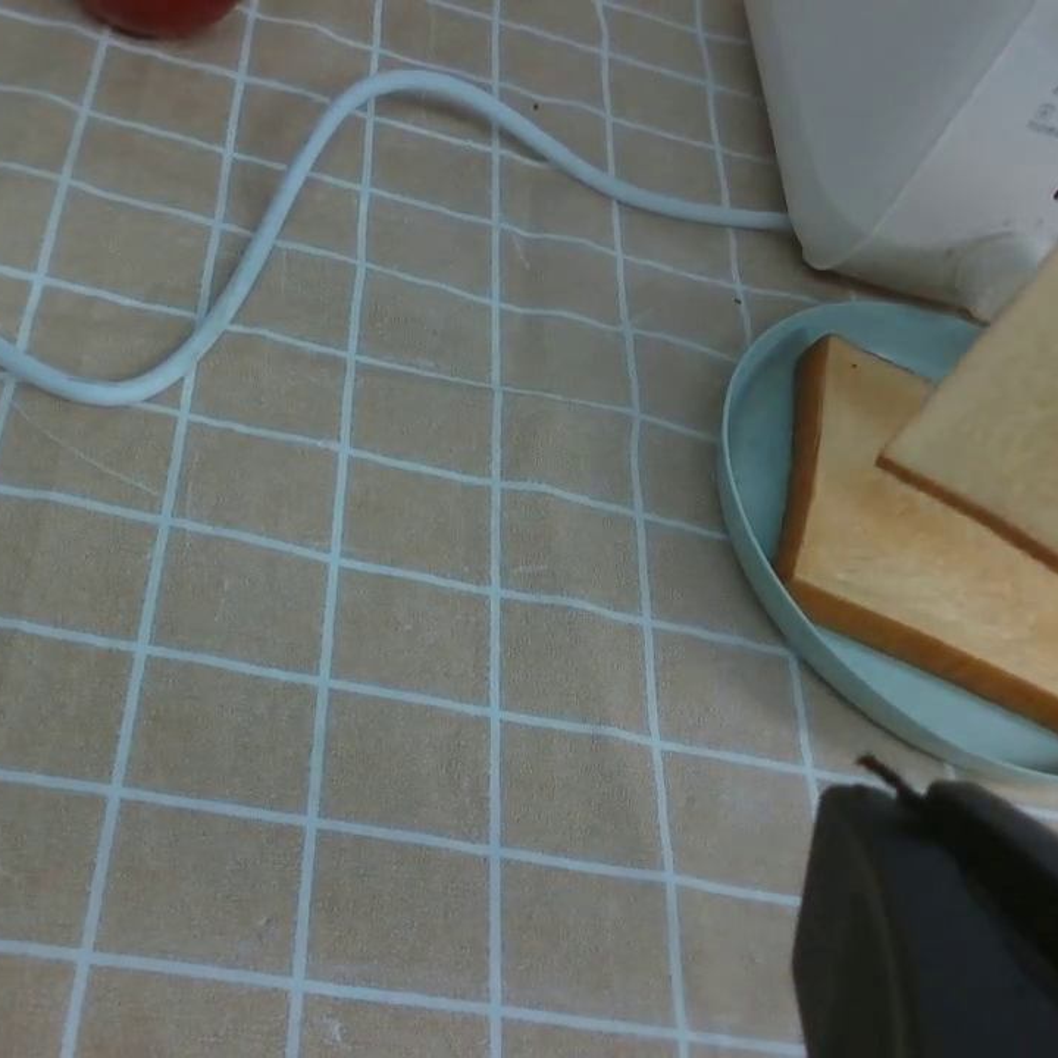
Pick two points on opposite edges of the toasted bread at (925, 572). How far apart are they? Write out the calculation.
Real size ≈ 12.6 cm
Edge pixels: (797, 411), (1050, 729)
Apparent size = sqrt((1050 - 797)^2 + (729 - 411)^2) = 406 px
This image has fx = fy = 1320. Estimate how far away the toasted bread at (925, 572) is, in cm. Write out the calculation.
Distance = focal length * real size / apparent size = 1320 * 12.6 / 406 = 41.0 cm
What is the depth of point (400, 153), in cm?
48.3
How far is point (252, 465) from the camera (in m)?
0.38
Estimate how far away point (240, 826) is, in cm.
32.0
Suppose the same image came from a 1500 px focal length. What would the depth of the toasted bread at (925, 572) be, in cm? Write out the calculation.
Distance = focal length * real size / apparent size = 1500 * 12.6 / 406 = 46.6 cm
